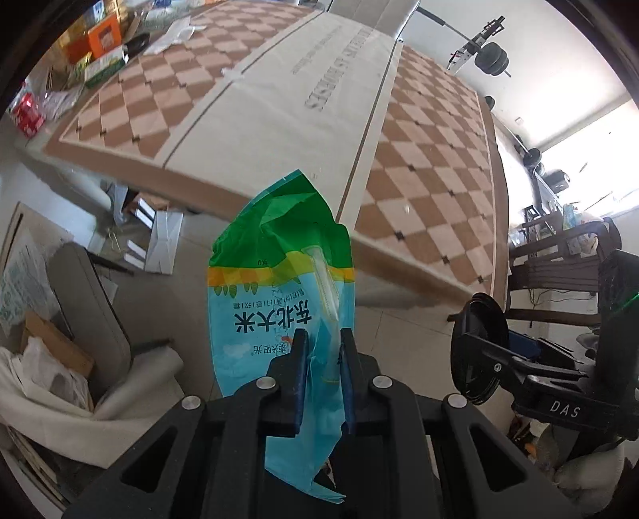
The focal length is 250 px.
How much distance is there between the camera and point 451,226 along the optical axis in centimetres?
33.4

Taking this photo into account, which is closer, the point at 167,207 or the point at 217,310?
the point at 217,310

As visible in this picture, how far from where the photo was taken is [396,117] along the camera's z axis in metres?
0.350

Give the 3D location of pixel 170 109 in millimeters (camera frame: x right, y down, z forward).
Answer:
(-219, -233, 246)

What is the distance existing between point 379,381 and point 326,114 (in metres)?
0.356

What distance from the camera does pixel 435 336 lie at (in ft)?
3.675

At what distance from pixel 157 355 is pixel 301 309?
786 millimetres

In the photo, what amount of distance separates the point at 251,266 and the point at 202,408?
0.265ft

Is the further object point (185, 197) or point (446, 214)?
point (446, 214)

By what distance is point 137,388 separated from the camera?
464mm

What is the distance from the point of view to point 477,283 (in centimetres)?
33.1

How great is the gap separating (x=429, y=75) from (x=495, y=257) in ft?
1.602

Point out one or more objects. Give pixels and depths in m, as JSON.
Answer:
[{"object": "crumpled blue-and-green rice bag", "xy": [280, 288], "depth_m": 0.125}]

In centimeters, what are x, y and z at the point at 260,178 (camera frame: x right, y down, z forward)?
(-7.1, -10.7, 26.5)

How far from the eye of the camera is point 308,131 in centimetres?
29.4

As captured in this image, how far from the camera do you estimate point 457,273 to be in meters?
0.321

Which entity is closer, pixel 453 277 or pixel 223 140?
pixel 223 140

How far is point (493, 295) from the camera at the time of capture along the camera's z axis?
0.339 m
